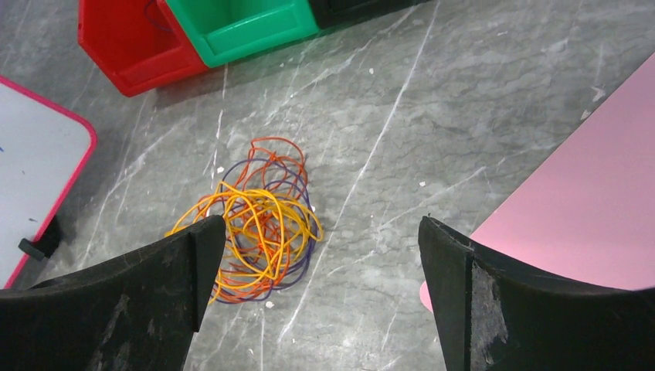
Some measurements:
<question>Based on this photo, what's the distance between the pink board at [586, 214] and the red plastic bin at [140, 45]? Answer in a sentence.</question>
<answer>It's about 46.1cm.</answer>
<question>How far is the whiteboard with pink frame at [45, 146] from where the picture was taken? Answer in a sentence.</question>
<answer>I'd say 35.8cm.</answer>
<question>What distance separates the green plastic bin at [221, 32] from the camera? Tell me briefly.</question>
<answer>Depth: 30.1cm.</answer>
